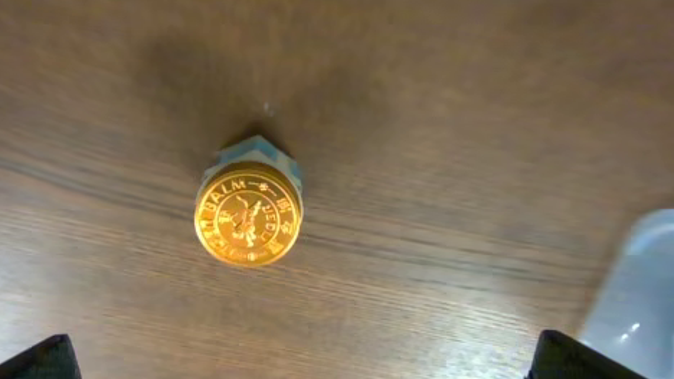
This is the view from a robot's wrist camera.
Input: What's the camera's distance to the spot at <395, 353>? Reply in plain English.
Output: Estimated at 0.259 meters.
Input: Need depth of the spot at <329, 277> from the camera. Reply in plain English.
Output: About 0.240 meters from the camera.
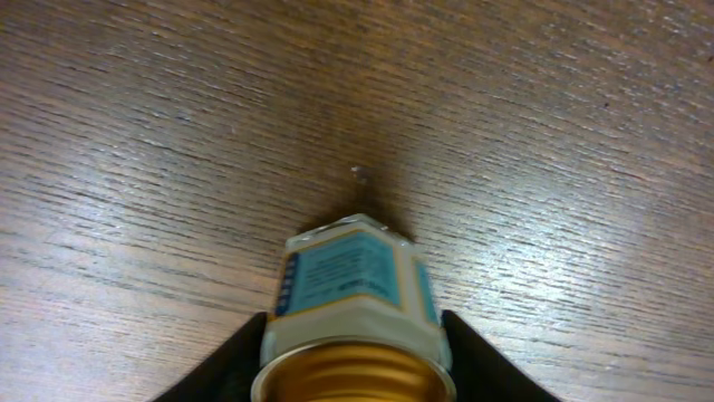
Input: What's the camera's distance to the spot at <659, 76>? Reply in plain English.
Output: Estimated at 0.083 meters.
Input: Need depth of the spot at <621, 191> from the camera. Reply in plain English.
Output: About 0.099 meters from the camera.
